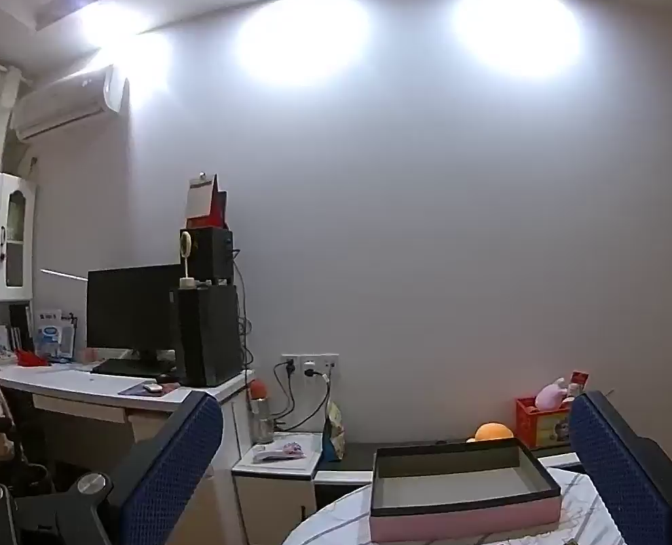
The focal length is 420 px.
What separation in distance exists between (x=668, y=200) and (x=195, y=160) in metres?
2.213

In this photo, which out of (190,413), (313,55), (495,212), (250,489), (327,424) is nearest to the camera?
(190,413)

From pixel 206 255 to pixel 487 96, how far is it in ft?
4.359

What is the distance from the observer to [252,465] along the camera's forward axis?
4.498 feet

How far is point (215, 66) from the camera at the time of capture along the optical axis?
6.016ft

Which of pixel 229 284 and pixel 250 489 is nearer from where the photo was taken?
pixel 250 489

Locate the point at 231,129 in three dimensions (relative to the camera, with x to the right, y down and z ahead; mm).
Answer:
(-491, -645, 1795)

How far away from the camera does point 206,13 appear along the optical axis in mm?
1873

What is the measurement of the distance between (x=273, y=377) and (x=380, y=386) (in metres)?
0.447

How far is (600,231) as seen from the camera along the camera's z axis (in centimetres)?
151.9

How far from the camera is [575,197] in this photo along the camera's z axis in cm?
154.2

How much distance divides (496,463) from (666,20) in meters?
2.469

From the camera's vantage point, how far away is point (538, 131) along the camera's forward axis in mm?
1576

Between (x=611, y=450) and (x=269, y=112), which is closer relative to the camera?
(x=611, y=450)

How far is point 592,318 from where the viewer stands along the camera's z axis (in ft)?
4.959

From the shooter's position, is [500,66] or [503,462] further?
[500,66]

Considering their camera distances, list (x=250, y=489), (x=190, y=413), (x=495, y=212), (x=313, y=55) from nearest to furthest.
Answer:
(x=190, y=413)
(x=250, y=489)
(x=495, y=212)
(x=313, y=55)

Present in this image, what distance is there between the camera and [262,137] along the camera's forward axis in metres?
1.766

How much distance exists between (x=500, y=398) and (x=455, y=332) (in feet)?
1.124

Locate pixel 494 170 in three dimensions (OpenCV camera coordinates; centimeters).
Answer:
(64.6, -42.6, 160.1)

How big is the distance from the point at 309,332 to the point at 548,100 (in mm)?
1458

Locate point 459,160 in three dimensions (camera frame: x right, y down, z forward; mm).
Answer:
(499, -466, 1626)

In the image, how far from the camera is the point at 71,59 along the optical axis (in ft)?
6.772
